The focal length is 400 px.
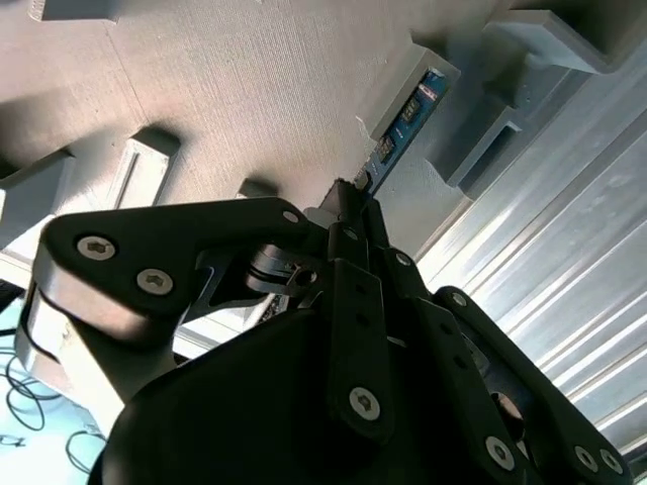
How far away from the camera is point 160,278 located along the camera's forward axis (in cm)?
7.8

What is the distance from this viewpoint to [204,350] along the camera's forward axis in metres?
0.240

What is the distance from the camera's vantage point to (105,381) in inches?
2.68

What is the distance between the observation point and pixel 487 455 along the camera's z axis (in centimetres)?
6.6

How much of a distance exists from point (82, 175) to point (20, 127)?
0.095ft

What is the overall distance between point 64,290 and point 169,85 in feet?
0.367

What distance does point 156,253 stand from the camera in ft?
0.271

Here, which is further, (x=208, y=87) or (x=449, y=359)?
(x=208, y=87)

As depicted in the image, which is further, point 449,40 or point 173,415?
point 449,40

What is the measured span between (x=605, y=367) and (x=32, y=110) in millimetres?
336

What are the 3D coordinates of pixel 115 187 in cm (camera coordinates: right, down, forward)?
(-8.7, -2.2, 16.8)

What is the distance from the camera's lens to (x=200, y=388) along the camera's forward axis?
64 mm

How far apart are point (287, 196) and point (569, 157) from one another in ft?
0.423

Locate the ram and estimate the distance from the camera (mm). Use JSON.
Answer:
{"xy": [409, 106], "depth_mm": 141}

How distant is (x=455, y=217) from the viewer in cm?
19.5

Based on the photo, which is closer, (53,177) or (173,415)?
(173,415)

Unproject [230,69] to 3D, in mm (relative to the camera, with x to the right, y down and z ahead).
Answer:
(-35, -66, 155)

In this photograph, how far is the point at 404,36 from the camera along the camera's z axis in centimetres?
15.0
